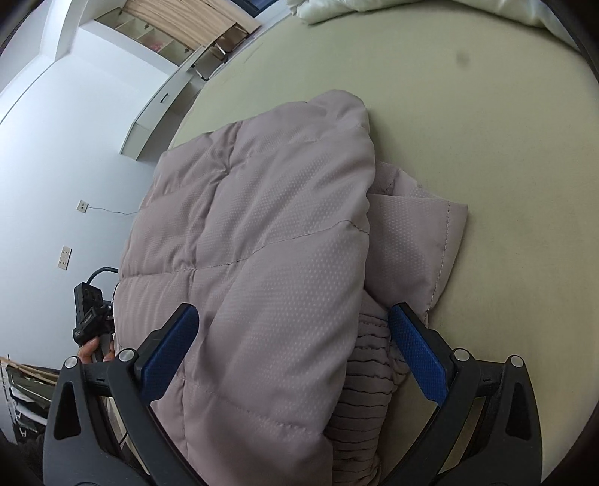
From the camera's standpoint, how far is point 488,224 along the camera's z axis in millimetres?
90

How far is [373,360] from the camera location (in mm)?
93

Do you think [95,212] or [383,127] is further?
[95,212]

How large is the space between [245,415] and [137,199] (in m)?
2.370

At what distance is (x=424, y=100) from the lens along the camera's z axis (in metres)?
0.141

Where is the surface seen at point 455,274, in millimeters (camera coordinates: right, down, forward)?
(84, 17, 96)

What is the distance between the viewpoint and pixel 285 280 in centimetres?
9.3

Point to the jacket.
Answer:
(254, 232)

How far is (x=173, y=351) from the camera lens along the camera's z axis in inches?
3.27

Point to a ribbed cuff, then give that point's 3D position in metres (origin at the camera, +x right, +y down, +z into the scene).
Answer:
(367,378), at (0.035, 0.063, 0.089)

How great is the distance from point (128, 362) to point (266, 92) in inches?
17.20

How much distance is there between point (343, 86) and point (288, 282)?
0.781ft

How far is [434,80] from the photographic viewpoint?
0.450 ft

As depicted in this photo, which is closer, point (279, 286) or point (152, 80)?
point (279, 286)

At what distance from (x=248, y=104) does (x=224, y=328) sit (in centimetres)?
42.7

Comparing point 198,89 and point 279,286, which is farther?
point 198,89

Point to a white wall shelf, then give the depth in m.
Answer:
(164, 108), 1.624 m

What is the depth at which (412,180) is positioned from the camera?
4.74 inches

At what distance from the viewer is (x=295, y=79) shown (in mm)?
306

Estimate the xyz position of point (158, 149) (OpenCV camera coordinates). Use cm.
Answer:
(-142.3, -97.4, 204.2)
